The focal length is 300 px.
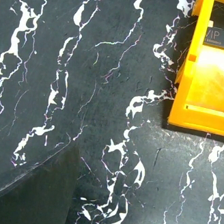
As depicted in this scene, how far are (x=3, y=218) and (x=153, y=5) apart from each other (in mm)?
323

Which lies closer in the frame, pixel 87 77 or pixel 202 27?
pixel 202 27

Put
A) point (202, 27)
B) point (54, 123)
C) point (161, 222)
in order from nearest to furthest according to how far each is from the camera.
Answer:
point (202, 27), point (161, 222), point (54, 123)

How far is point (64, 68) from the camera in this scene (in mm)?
349

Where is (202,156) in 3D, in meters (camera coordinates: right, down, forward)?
(0.103, 0.050, 0.324)

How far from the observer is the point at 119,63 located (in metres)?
0.35

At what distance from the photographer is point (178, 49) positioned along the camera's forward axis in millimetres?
347

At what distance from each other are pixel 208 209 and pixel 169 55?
0.18 m

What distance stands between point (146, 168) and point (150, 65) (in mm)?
118

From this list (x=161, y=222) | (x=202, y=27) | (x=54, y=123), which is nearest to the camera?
(x=202, y=27)

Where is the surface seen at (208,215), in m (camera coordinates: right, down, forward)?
(0.107, 0.115, 0.313)

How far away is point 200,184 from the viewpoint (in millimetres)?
319

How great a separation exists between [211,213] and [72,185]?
22.3cm

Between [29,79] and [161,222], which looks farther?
[29,79]

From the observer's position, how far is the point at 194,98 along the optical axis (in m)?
0.33

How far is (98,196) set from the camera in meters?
0.32

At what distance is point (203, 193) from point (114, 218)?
102 millimetres

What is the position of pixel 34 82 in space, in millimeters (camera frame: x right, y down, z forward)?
(-83, -32, 347)

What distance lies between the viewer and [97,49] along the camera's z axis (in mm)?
351

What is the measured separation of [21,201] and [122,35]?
0.928 feet

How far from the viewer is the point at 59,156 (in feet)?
0.43

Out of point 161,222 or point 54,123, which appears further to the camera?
point 54,123

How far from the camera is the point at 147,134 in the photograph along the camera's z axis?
33.2 cm
